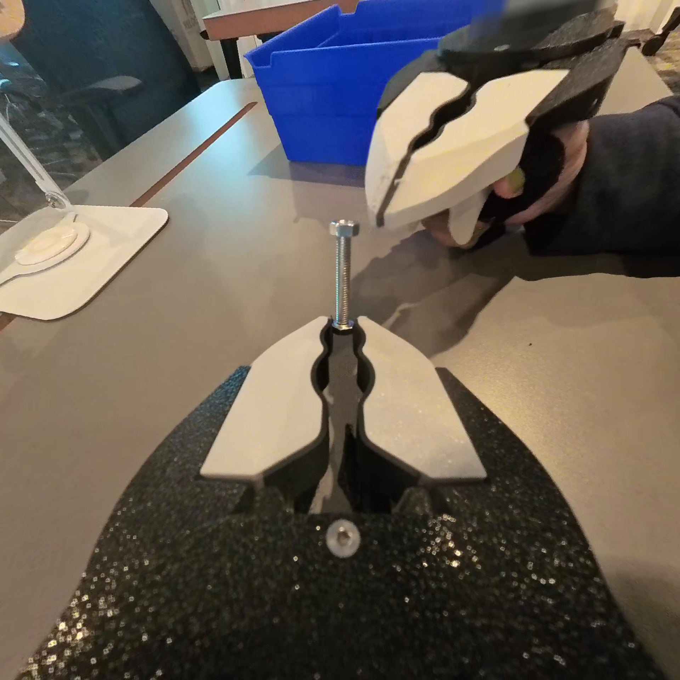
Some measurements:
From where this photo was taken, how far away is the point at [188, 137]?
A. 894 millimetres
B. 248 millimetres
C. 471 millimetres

C

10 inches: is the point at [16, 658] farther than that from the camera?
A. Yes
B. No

B

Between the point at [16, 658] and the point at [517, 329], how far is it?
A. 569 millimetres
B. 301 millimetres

B

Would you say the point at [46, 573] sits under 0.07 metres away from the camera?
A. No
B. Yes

A

